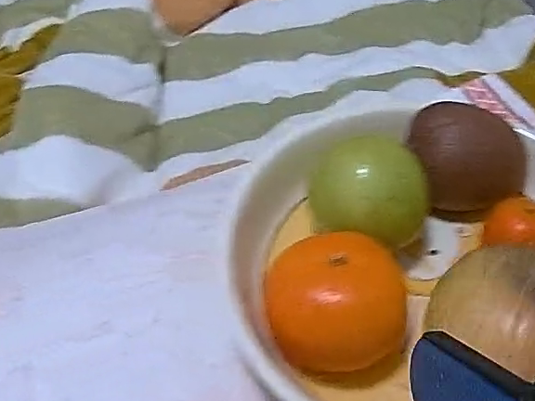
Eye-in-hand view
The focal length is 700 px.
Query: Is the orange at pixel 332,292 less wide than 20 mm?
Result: no
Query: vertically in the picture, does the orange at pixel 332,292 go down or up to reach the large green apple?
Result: up
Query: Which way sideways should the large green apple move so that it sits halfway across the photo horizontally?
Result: left
